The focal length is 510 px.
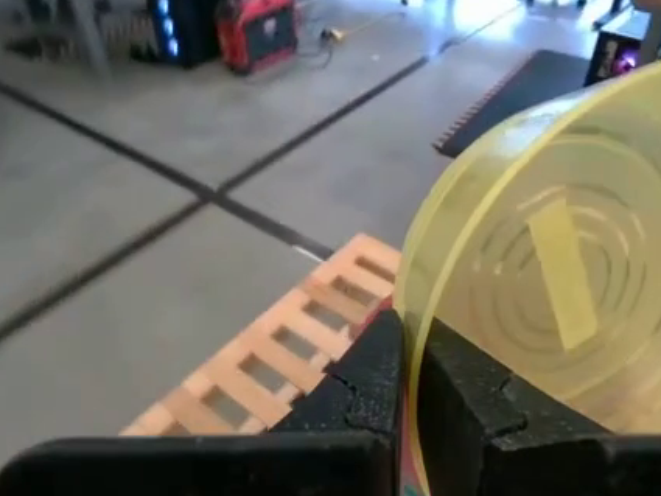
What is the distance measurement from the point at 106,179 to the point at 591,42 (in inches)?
124.35

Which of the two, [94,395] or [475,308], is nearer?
[475,308]

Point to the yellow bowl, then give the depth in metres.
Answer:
(635, 258), 0.140 metres

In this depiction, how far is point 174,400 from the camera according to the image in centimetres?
27.7

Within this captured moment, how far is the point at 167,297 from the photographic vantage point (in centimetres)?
175.5

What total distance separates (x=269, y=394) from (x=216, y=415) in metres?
0.029

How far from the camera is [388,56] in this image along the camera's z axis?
3.222 meters

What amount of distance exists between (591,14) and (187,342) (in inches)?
150.90

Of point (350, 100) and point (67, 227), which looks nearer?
point (67, 227)

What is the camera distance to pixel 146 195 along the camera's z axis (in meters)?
2.230

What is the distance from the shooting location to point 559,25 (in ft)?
11.602

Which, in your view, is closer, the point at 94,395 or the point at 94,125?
the point at 94,395

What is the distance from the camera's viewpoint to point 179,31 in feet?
10.069

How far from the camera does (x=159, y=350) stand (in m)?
1.583

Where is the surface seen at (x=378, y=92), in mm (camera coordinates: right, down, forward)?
(278, -887, 2860)

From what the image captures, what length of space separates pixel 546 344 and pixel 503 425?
93mm

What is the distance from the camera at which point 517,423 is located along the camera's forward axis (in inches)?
2.35

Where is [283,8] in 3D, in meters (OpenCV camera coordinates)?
(-0.285, -1.480, 3.119)
